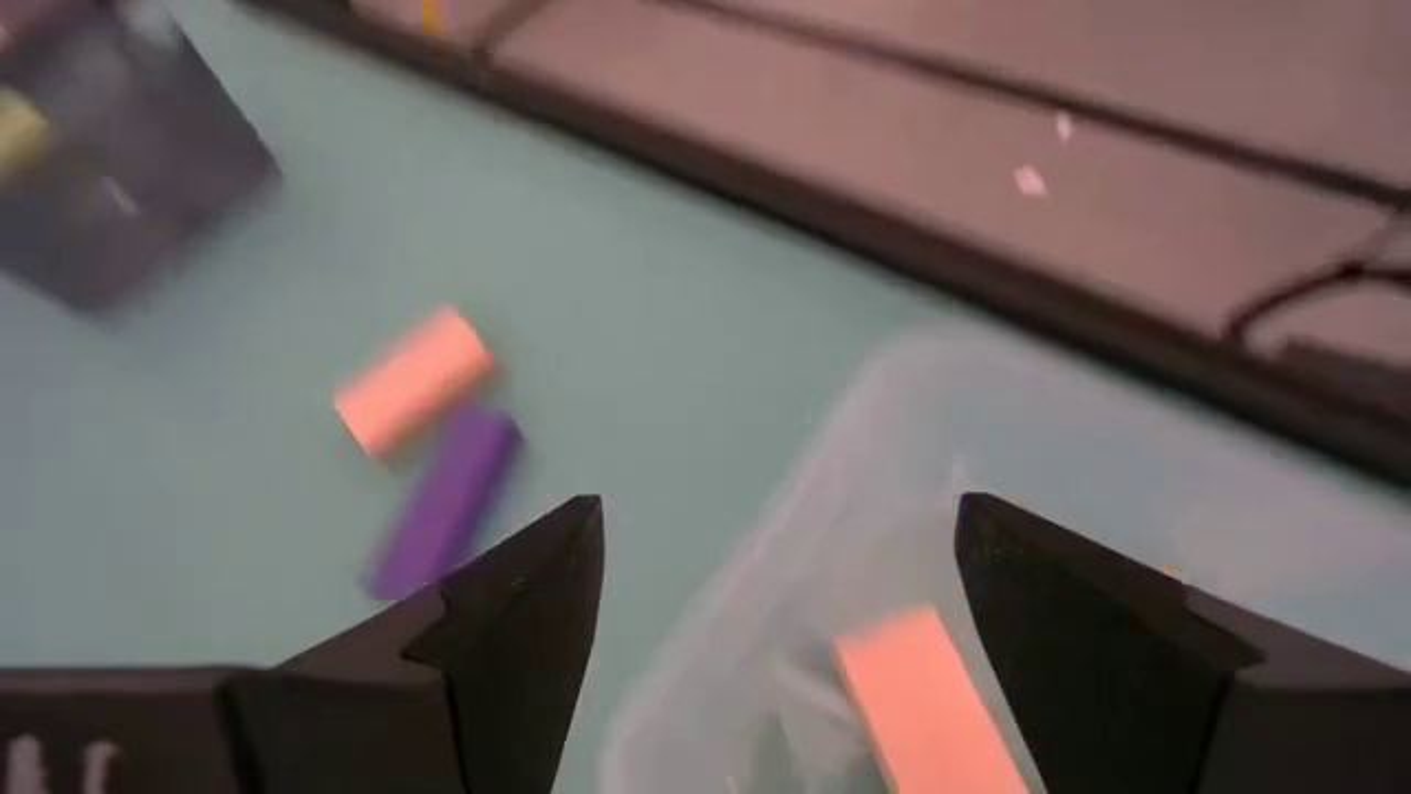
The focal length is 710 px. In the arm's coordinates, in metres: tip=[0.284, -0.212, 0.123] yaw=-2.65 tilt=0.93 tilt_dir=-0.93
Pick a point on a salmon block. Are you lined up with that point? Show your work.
Salmon block: at (927, 706)
Going straight down, the gripper lands at: (821, 676)
Error right in the picture ≈ 0.027 m
Error up in the picture ≈ -0.013 m
Picture right, in the arm's axes = (cos(yaw), sin(yaw)) = (cos(-2.65), sin(-2.65)) = (-0.882, -0.472)
Picture up, in the arm's axes = (-sin(yaw), cos(yaw)) = (0.472, -0.882)
Move = error right * picture right + error up * picture up = 0.027 * (-0.882, -0.472) + (-0.013) * (0.472, -0.882) = (-0.030, -0.001) m
New position = tip + move = (0.284, -0.212) + (-0.030, -0.001) = (0.254, -0.213) m
Length of the move = sqrt((-0.030)^2 + (-0.001)^2) = 0.030 m
Lined up (within 0.02 m)? 0.030 >= 0.02, so no
